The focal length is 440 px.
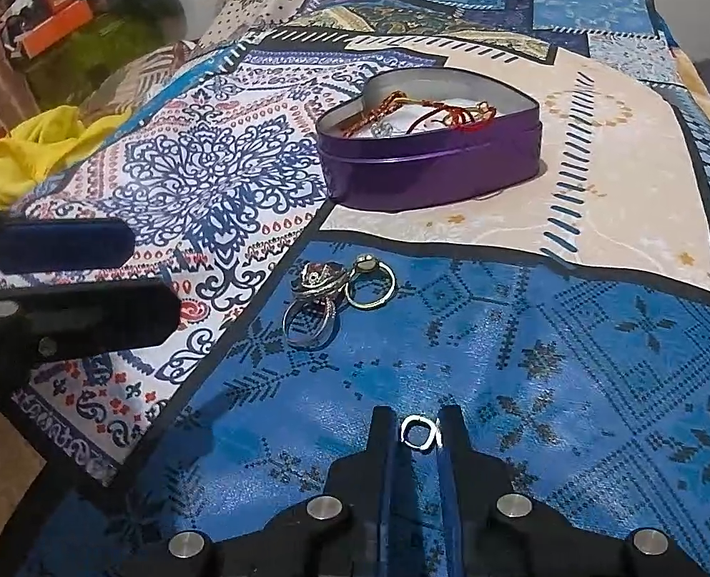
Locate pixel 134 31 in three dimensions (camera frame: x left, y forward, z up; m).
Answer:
(0.910, 1.384, 1.025)

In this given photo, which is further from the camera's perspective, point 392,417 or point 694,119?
point 694,119

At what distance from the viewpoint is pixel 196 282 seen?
173 mm

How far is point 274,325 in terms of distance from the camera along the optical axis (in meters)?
0.156

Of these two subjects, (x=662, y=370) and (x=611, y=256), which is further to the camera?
(x=611, y=256)

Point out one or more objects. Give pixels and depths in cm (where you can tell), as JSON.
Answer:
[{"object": "small silver ring", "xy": [420, 432]}, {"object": "purple heart-shaped tin", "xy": [434, 163], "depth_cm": 17.0}, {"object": "yellow cloth", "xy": [33, 145]}]

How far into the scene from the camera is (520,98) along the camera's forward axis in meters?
0.184

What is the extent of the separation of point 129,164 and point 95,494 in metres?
0.190

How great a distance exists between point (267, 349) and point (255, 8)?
2.062 ft

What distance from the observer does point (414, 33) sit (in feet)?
1.033

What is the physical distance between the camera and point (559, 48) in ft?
0.976

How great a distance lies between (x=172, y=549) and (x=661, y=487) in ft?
0.370

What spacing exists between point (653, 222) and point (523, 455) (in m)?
0.111

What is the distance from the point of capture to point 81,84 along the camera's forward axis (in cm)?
130.0

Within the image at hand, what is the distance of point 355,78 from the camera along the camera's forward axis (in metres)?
0.282

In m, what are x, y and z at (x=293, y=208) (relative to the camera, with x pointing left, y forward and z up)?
(0.029, 0.203, 0.037)

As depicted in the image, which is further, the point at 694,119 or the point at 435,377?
the point at 694,119

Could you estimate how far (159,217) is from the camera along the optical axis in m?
0.210
